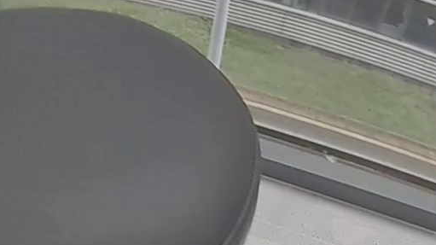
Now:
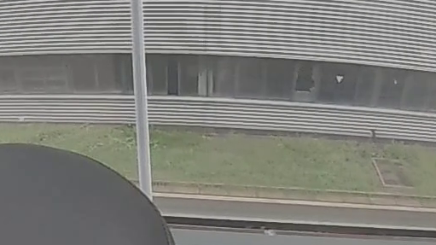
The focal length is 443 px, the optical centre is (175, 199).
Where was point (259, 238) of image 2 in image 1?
[313, 162]
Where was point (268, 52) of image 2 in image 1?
out of view
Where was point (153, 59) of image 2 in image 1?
out of view
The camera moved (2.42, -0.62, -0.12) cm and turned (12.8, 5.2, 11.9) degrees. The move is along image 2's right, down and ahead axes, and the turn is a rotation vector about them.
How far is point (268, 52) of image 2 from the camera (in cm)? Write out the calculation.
Same point in image 1: out of view, so can't triangulate
Depth ≈ 72.1 cm
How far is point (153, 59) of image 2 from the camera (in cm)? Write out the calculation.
Same point in image 1: out of view, so can't triangulate
Depth ≈ 74.9 cm
